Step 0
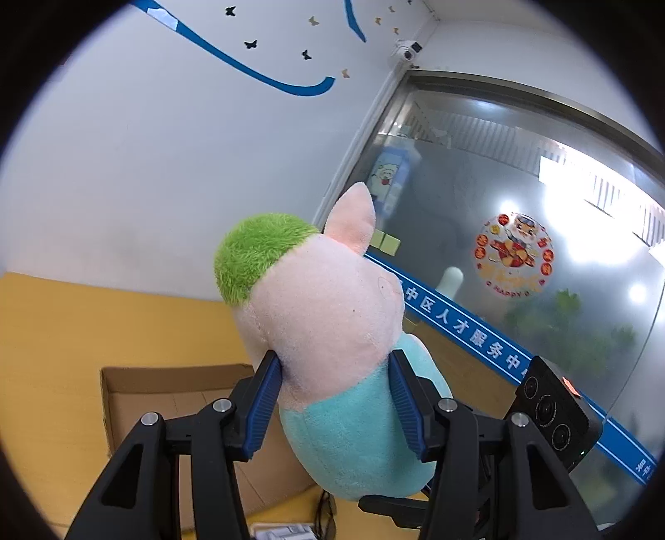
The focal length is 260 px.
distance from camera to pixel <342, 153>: 1051mm.
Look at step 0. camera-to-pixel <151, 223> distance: 666mm.
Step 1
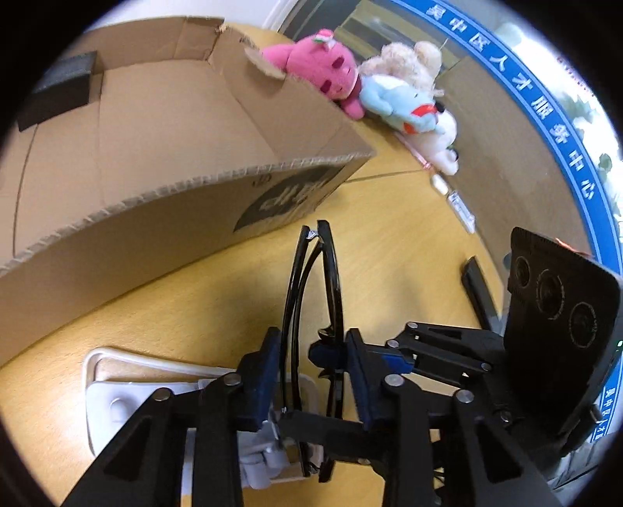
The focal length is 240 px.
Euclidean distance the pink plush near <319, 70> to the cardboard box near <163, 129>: 260mm.
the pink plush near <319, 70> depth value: 277mm.
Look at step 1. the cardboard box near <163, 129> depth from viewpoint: 159mm.
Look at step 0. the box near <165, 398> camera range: 451mm.
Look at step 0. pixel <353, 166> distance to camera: 1112mm.
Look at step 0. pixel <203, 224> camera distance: 806mm.
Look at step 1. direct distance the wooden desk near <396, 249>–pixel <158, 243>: 247mm.
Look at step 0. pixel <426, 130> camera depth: 955mm.
